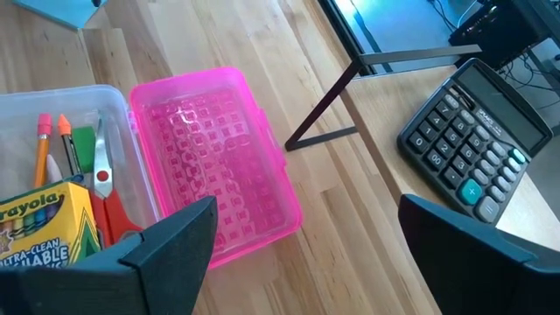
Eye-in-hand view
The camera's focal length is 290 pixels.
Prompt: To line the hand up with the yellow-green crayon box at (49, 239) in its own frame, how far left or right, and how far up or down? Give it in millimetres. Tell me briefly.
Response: You'd move 191 millimeters to the left and 78 millimeters down.

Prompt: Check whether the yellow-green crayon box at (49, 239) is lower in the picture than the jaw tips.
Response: Yes.

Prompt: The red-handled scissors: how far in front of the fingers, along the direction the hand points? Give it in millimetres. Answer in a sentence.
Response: Ignoring sideways offset, the red-handled scissors are ahead of the fingertips along the tool axis by 136 millimeters.

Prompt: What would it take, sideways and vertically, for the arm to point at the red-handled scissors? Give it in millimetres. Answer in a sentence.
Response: Pointing the fingers straight at the red-handled scissors calls for a shift of 174 millimeters to the left and 103 millimeters down.

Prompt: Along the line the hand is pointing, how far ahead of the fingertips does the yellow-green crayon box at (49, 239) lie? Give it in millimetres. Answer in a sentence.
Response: Ignoring sideways offset, the yellow-green crayon box is ahead of the fingertips along the tool axis by 84 millimeters.

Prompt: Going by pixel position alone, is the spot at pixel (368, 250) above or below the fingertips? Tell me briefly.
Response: In the picture, the spot at pixel (368, 250) is below the fingertips.

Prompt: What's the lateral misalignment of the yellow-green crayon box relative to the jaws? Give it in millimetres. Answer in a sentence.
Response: The side offset from the fingertips to the yellow-green crayon box works out to 191 millimeters to the left.

